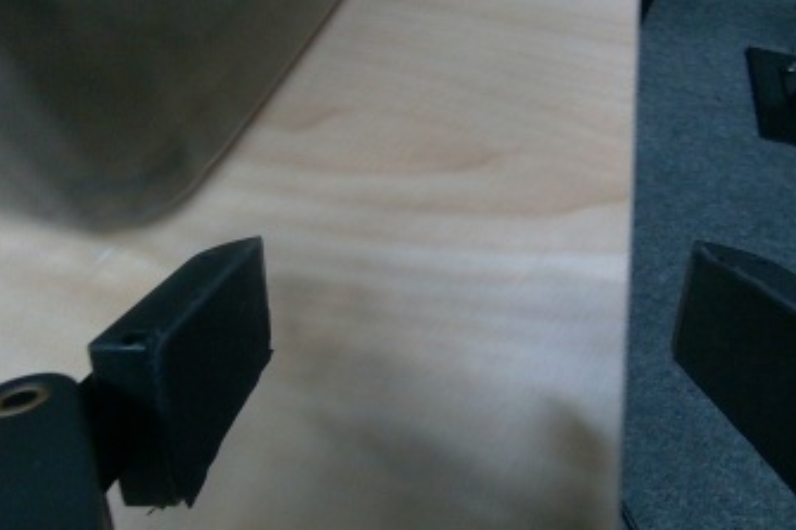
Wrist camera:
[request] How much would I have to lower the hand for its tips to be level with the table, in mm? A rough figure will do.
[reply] 18
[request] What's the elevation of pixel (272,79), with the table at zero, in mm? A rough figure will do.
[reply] 0
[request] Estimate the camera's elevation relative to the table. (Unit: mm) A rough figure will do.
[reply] 116
